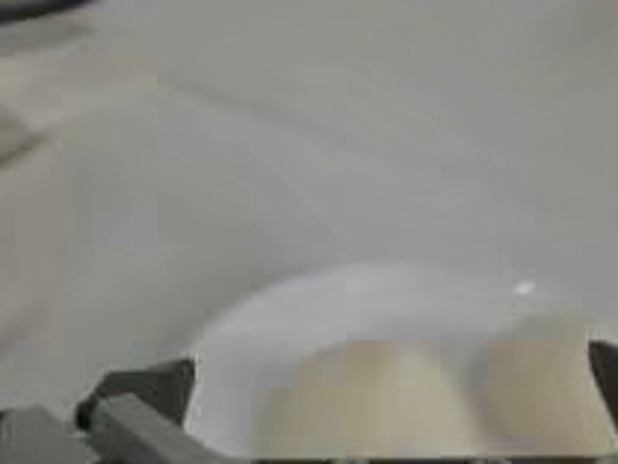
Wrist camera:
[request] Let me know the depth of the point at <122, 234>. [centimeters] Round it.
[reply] Around 51cm
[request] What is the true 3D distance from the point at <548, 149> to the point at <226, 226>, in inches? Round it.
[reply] Around 9in
